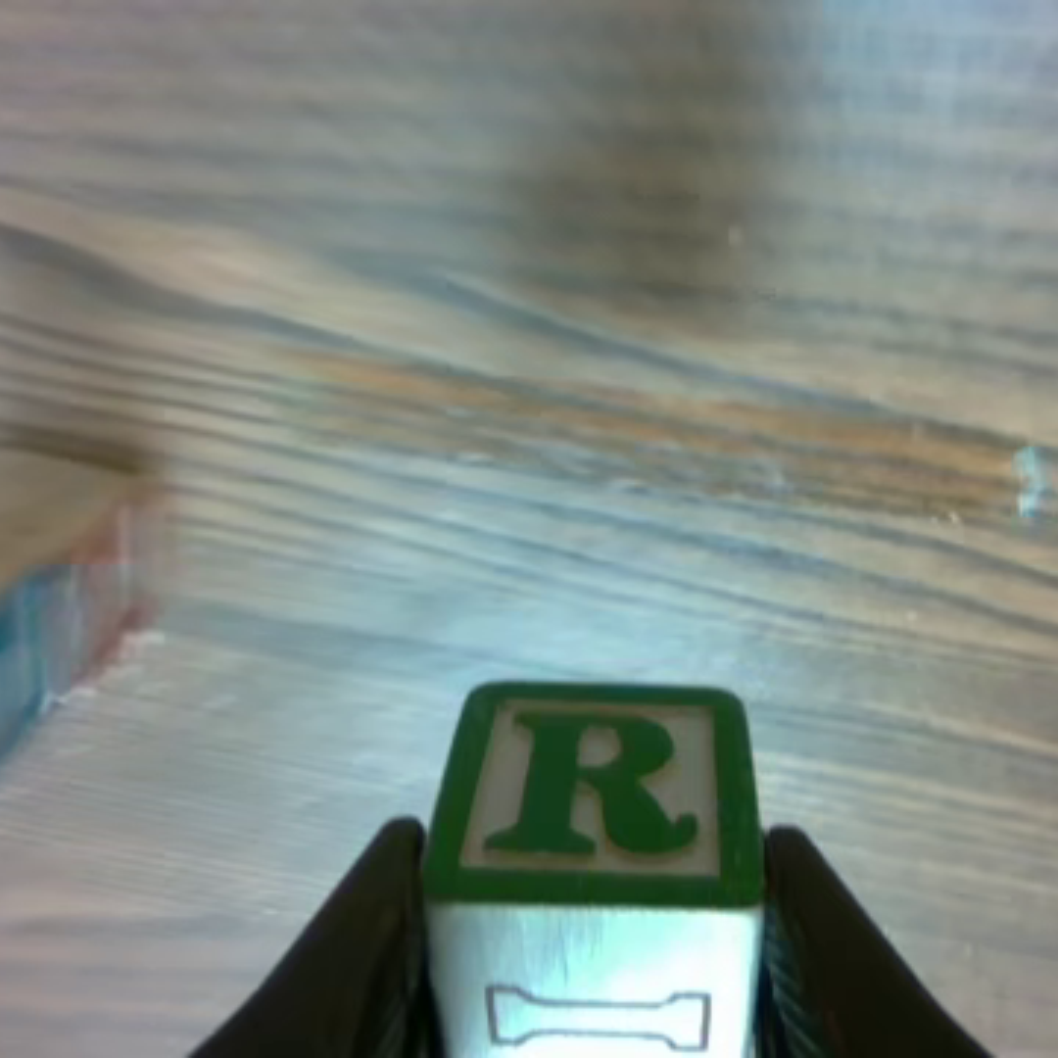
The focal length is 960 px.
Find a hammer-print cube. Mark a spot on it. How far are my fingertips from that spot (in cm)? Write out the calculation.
Where the fingertips would meet: pixel (624, 875), depth ≈ 9.5 cm
Hammer-print cube: pixel (592, 847), depth ≈ 8.3 cm
Ahead = object depth − fingertip depth = 8.3 − 9.5 = -1.2 cm
Right of the fingertips ≈ -0.3 cm
Down from the fingertips ≈ -0.7 cm
Total distance = √(ahead² + right² + down²) = √((-1.2)² + (-0.3)² + (-0.7)²) = 1.4 cm
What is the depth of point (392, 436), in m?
0.162
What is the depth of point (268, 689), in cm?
19.1
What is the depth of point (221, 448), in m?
0.166
